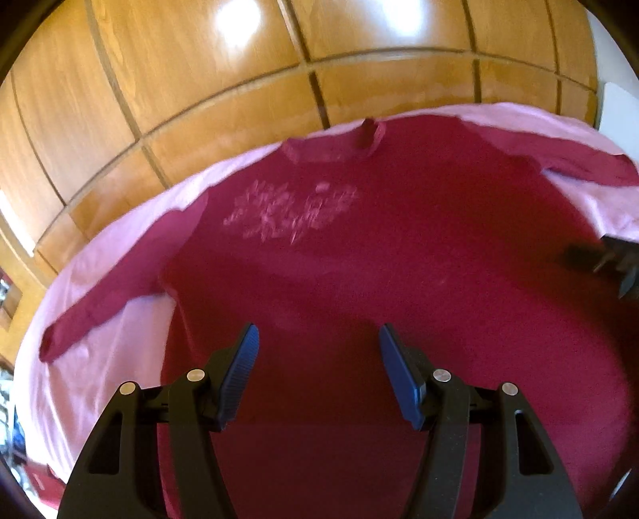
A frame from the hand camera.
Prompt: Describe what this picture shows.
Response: A dark red long-sleeved top is spread out on a pink cloth in front of shiny wooden panelling, with black gripper fingers with blue pads reaching in from the bottom edge.

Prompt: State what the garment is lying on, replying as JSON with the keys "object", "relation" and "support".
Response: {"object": "garment", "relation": "on", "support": "pink cloth"}

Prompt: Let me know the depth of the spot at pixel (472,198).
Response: ~178 mm

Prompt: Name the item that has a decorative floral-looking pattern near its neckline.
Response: It is a long-sleeved sweater.

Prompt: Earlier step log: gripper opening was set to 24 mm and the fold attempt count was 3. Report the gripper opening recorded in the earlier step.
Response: 24 mm

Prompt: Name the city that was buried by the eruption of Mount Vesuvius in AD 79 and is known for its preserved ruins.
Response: The city was Pompeii.

